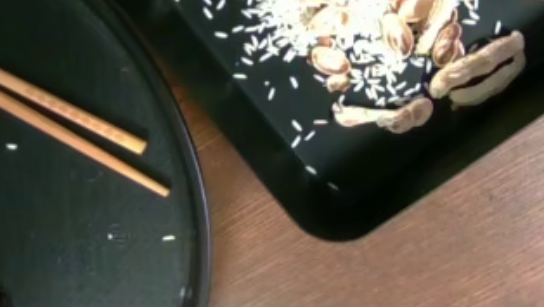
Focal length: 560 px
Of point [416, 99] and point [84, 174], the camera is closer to point [416, 99].
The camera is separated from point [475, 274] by 30.5 centimeters.
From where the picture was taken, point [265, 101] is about 29.3 centimeters away.
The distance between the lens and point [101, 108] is 30.9 centimeters.
